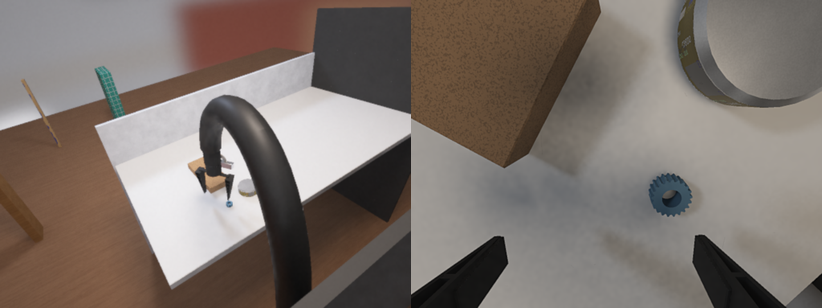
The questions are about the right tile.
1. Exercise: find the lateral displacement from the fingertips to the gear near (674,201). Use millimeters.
50 millimeters right.
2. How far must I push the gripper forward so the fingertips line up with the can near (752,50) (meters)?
0.010 meters.
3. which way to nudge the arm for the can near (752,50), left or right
Right.
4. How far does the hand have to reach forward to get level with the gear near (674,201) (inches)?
1.6 inches.
